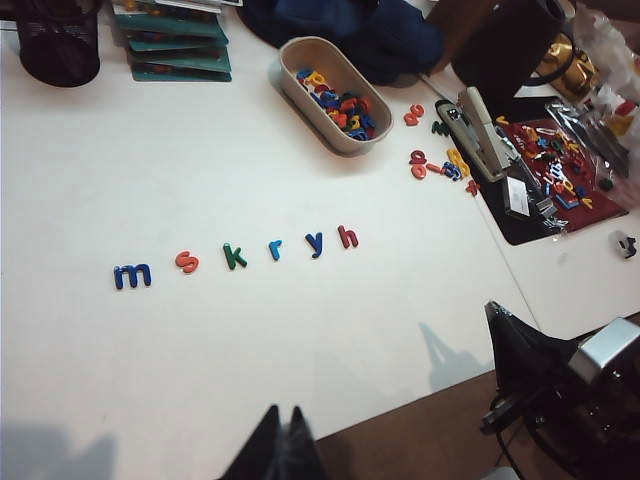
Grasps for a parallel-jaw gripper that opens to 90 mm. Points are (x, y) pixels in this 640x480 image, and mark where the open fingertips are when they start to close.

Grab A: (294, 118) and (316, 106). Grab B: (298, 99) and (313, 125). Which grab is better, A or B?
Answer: A

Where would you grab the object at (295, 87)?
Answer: [[272, 46], [304, 75]]

